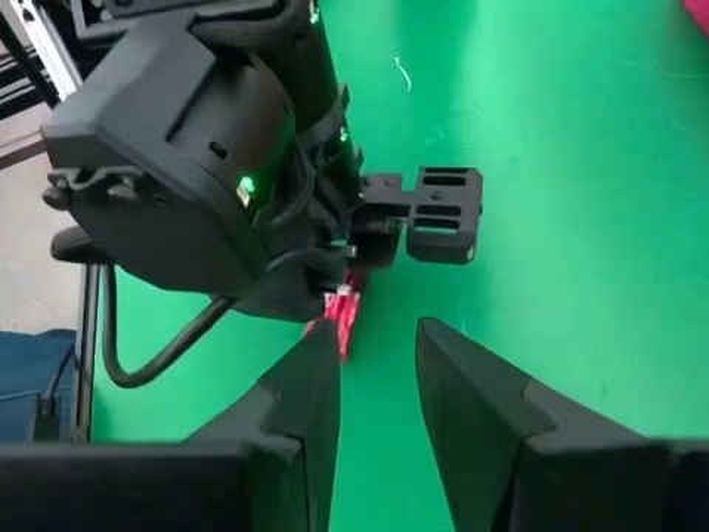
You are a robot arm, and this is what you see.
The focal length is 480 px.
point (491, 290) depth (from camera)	12.4 in
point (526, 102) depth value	14.0 in
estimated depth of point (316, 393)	2.7 in
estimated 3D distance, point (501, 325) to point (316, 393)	10.1 in
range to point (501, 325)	12.0 in
